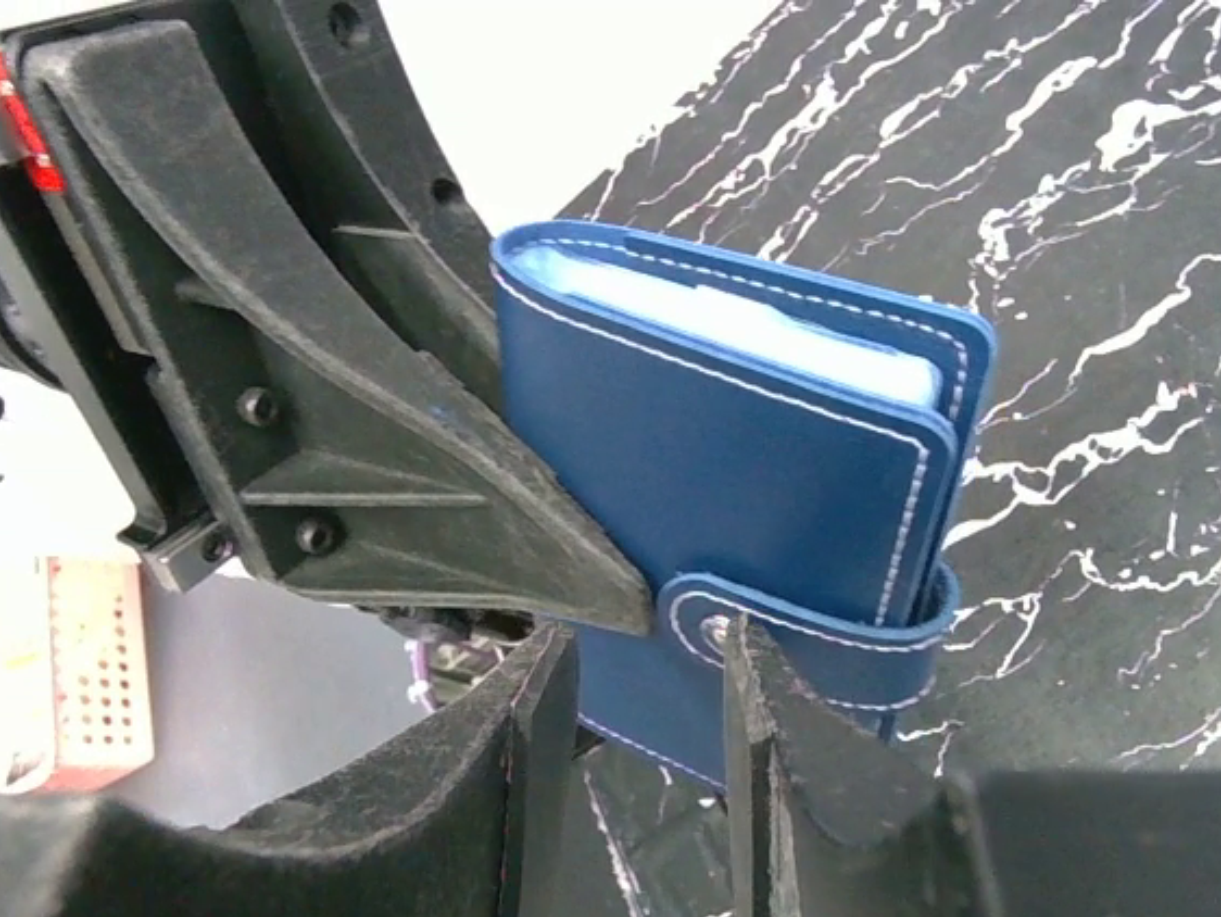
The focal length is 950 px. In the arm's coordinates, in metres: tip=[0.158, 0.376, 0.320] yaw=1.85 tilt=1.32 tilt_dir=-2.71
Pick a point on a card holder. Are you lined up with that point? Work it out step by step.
Card holder: at (759, 479)
Spot straight below the gripper: (690, 662)
Offset right in the picture: about 0.027 m
Offset up in the picture: about 0.017 m
Picture right, in the arm's axes = (cos(yaw), sin(yaw)) = (cos(1.85), sin(1.85)) = (-0.276, 0.961)
Picture up, in the arm's axes = (-sin(yaw), cos(yaw)) = (-0.961, -0.276)
Move = offset right * picture right + offset up * picture up = 0.027 * (-0.276, 0.961) + 0.017 * (-0.961, -0.276) = (-0.024, 0.021) m
Target = tip + move = (0.158, 0.376) + (-0.024, 0.021) = (0.134, 0.397) m
Distance to move = sqrt((-0.024)^2 + 0.021^2) = 0.032 m
Lined up (within 0.02 m)? 0.032 >= 0.02, so no
